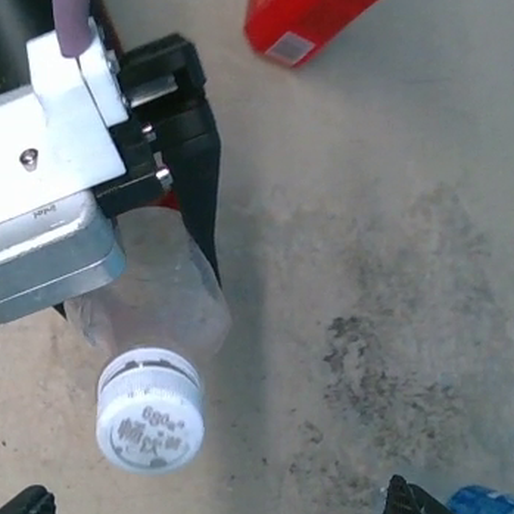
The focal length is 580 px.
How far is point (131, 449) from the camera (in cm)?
16.1
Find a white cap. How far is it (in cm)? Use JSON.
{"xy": [150, 414], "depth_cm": 15.5}
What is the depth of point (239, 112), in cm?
43.6
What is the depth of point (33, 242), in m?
0.133
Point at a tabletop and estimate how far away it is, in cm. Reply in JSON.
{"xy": [395, 280], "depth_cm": 49.0}
